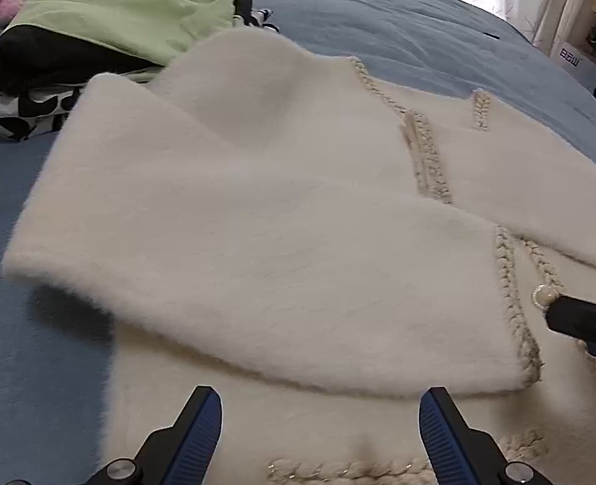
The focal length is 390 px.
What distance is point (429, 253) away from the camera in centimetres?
22.9

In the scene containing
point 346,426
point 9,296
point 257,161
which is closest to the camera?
point 346,426

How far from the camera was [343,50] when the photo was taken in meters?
0.492

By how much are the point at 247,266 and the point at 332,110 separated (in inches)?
8.41

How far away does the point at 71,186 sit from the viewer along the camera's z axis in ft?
0.606

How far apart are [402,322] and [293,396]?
0.222 feet

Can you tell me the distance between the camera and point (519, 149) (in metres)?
0.386

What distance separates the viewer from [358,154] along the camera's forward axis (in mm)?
306

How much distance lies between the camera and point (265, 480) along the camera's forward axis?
0.136m

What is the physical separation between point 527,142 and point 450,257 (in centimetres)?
28.9

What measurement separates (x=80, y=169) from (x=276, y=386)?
0.159m

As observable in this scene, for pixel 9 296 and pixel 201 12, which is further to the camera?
pixel 201 12

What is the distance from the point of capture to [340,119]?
341 mm

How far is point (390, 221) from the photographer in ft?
0.805

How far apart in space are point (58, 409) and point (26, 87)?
29.7cm

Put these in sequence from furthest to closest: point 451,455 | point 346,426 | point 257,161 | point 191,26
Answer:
point 191,26
point 257,161
point 346,426
point 451,455

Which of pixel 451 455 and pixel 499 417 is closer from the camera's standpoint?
pixel 451 455

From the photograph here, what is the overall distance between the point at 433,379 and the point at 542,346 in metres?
0.094

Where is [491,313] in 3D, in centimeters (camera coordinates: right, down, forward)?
(11.3, 3.9, 20.4)

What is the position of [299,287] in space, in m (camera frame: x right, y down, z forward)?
(0.001, 0.023, 0.197)

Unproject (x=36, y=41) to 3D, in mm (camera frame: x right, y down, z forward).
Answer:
(-237, -192, 260)

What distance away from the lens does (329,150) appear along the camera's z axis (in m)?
0.302

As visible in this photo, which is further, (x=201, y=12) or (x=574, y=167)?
(x=574, y=167)
